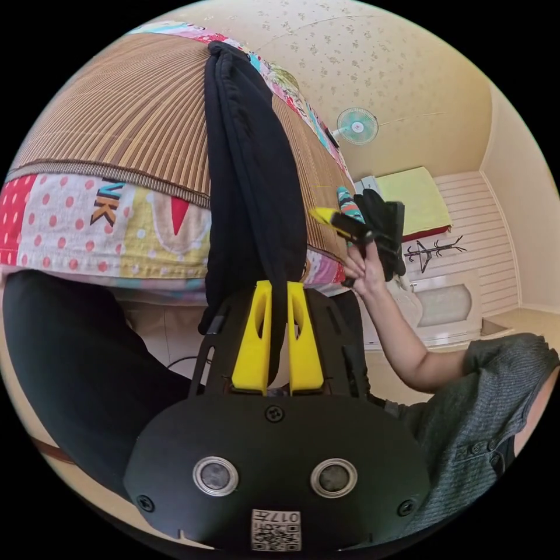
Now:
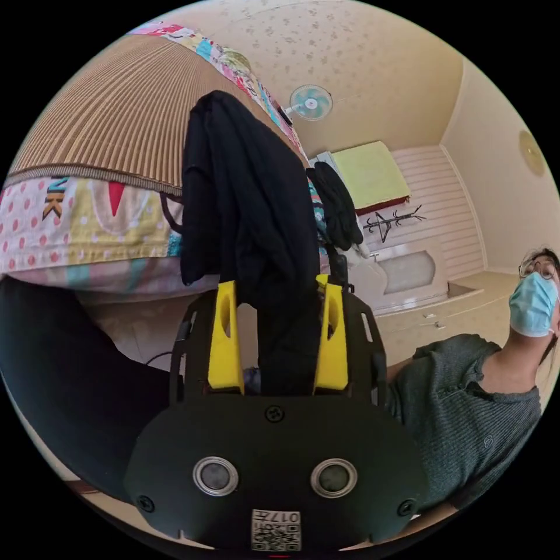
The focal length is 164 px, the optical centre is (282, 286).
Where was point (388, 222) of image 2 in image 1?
[429, 252]
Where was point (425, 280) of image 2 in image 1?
[460, 316]
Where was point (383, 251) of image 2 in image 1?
[421, 281]
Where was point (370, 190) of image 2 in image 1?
[412, 217]
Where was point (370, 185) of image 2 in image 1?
[412, 212]
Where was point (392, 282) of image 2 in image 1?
[427, 315]
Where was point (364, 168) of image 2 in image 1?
[407, 194]
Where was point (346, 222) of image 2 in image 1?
[392, 256]
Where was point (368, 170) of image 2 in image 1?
[411, 197]
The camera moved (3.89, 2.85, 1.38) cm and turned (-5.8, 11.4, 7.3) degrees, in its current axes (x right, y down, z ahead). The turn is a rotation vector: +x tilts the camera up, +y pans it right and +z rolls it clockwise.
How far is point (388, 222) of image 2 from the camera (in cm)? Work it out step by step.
Same point in image 1: (429, 252)
Lens distortion: too large to triangulate
Estimated depth ≈ 187.1 cm
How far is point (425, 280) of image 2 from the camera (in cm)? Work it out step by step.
Same point in image 1: (460, 316)
Lens distortion: too large to triangulate
Estimated depth ≈ 182.7 cm
